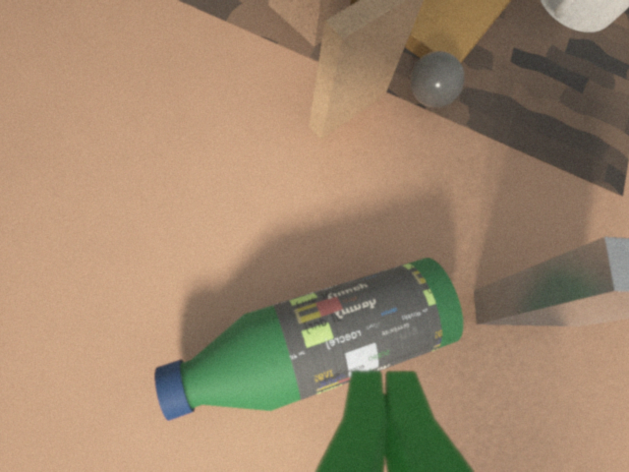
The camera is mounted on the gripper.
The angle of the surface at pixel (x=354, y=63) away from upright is 0 deg.
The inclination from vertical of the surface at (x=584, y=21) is 5 deg.
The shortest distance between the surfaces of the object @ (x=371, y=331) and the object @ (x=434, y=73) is 131 millimeters.
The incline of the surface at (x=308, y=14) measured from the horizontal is 90 deg.
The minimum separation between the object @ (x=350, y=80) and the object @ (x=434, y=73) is 17 millimeters.
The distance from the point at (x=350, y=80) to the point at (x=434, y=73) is 79 millimeters.
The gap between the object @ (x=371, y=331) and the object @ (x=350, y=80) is 116 millimeters.
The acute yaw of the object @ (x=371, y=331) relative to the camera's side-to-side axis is 18 deg.
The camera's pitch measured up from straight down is 18 deg.
